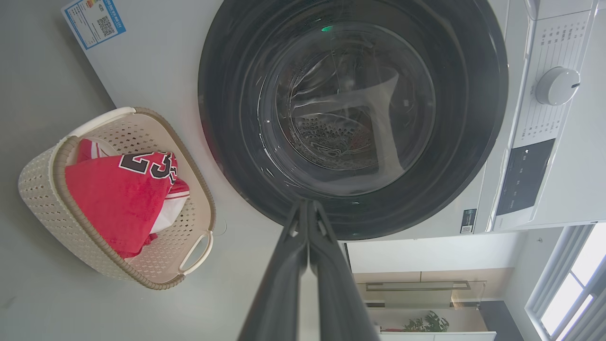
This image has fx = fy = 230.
**Question:** is the spot at (226, 151) closer than 570 millimeters to the camera
Answer in JSON.
**Answer:** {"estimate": true}

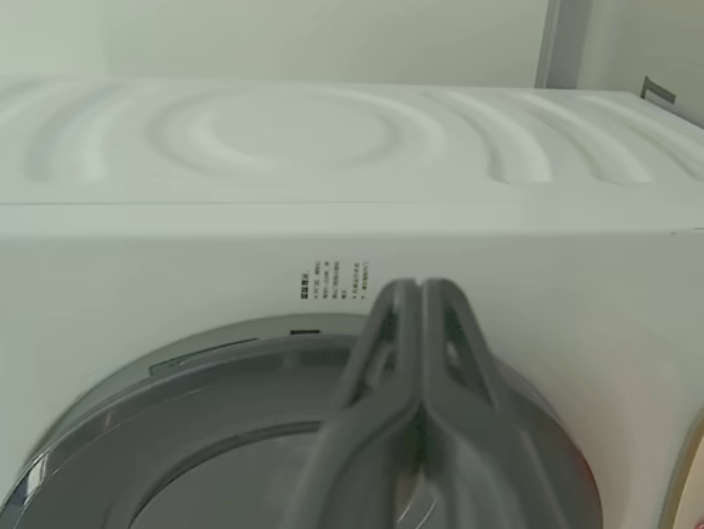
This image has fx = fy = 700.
**Question:** is the spot at (245, 90) closer than 300 millimeters to the camera
Answer in JSON.
**Answer:** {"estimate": false}

